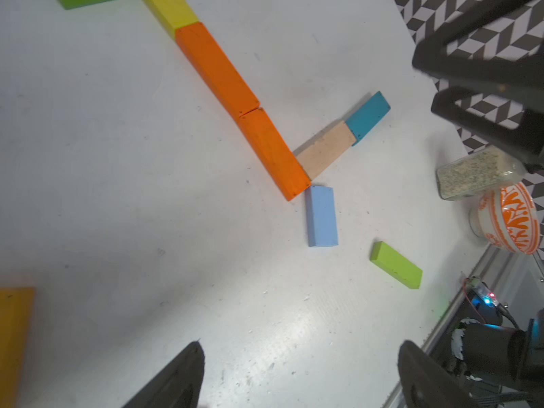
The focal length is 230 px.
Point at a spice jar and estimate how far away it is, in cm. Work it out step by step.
Location: (475, 174)
Edge pixels: (473, 153), (486, 192)
Apparent size = √((486 − 473)² + (192 − 153)²) = 41 px
Physical size ≈ 5.4 cm
Depth = focal length × physical size / apparent size = 230 × 5.4 / 41 = 30.3 cm
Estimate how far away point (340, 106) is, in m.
0.303
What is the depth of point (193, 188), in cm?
20.1
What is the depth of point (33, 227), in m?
0.152
